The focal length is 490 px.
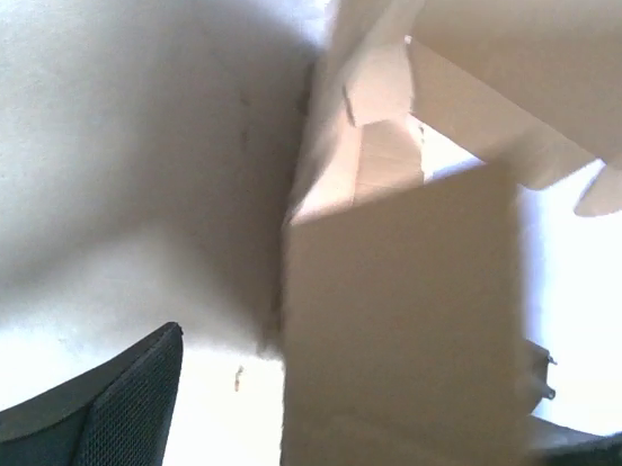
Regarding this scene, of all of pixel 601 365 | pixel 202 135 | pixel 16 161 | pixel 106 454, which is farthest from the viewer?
pixel 601 365

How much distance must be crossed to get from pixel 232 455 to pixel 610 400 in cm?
62.8

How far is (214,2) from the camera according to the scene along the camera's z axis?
0.836 ft

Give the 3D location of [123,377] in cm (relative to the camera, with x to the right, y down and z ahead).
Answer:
(-3.7, 2.8, 9.3)

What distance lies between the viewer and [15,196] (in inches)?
6.51

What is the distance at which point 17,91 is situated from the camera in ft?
0.541

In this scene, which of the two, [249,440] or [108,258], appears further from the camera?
[249,440]

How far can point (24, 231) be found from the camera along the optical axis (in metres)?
0.169

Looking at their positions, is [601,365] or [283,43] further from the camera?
[601,365]

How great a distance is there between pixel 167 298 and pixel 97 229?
0.173 ft

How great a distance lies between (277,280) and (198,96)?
0.132 m

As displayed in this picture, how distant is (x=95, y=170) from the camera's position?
19.4 cm

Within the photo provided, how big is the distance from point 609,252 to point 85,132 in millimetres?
682

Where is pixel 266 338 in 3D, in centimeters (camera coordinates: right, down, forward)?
(-2.9, 6.9, 31.4)

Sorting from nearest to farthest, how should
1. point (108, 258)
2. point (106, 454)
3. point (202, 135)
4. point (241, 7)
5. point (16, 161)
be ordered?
point (106, 454), point (16, 161), point (108, 258), point (202, 135), point (241, 7)

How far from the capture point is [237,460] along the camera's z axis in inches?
11.46

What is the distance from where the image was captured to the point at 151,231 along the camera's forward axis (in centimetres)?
22.2

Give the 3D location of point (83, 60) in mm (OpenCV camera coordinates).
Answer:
(-89, -67, 188)

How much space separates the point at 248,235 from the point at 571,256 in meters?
0.555

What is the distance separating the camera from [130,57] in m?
0.208

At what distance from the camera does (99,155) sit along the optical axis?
19.6cm

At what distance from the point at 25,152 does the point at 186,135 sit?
0.084 metres

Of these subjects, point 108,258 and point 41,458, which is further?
point 108,258
